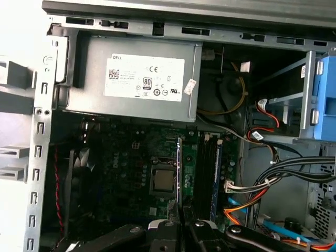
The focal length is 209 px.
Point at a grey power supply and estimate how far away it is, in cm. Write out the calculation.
Location: (139, 78)
Opposite edges: (80, 72), (198, 82)
Apparent span = √((198 - 80)² + (82 - 72)²) = 118 px
True span ≈ 11.8 cm
Distance from the camera = focal length · true span / apparent span = 209 · 11.8 / 118 = 20.9 cm
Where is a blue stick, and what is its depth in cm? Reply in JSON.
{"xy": [215, 181], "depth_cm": 32.8}
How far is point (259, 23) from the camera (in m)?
0.191
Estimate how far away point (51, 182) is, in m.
0.204
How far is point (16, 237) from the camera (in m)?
0.366
